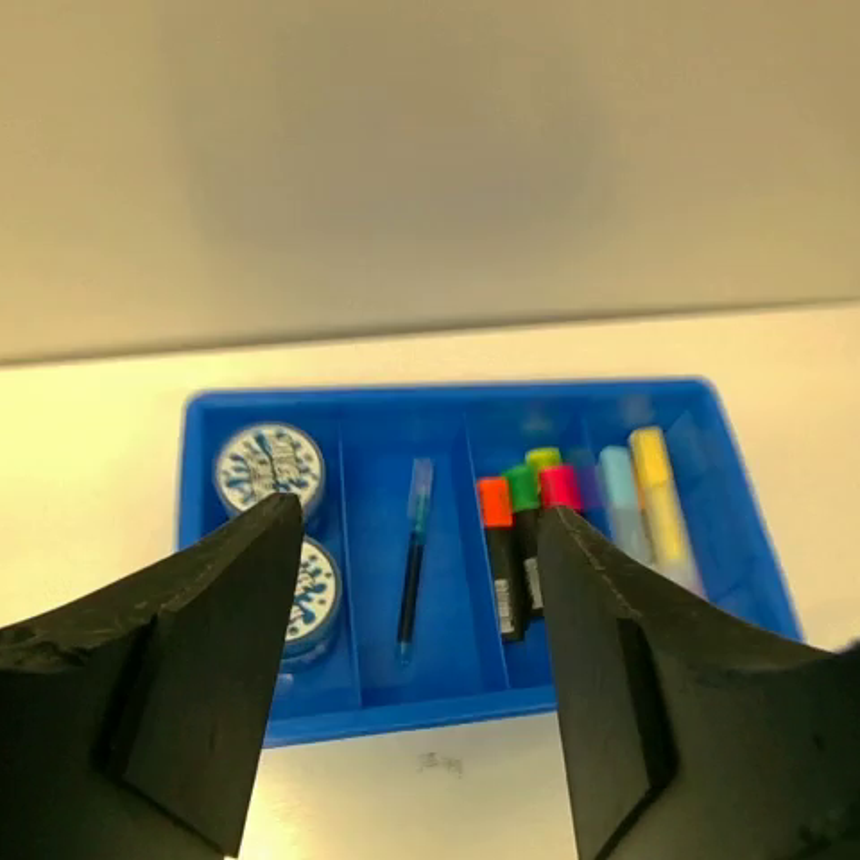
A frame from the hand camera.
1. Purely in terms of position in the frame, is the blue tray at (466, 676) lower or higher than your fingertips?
lower
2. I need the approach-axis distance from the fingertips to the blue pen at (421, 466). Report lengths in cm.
~22.0 cm
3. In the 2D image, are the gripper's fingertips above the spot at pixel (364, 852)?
yes
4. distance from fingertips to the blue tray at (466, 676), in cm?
~32.4 cm
